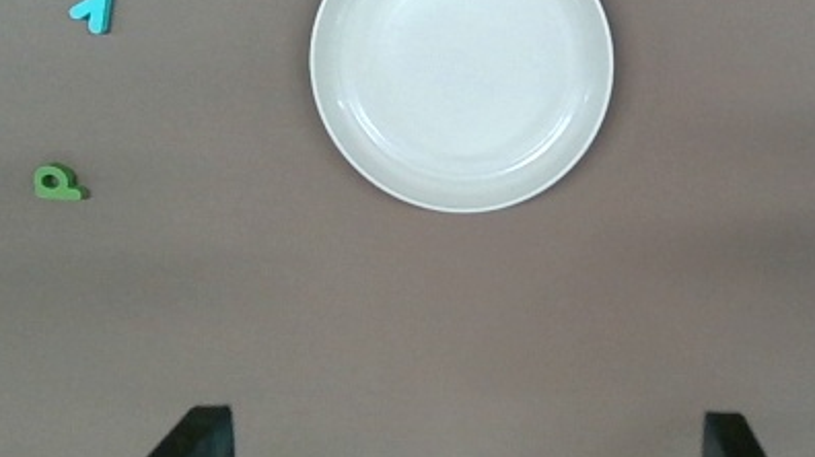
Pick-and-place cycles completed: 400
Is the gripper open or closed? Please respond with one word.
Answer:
Open
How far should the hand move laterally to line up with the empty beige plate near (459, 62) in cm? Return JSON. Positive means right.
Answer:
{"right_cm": -3.2}
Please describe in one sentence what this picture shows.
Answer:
An empty white plate and two small letter-shaped pieces, one blue and one green, lie on a plain greyish-brown surface, with two dark gripper tips visible at the bottom edge.
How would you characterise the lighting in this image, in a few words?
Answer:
Soft and somewhat dim
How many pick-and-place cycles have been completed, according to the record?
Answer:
400 cycles
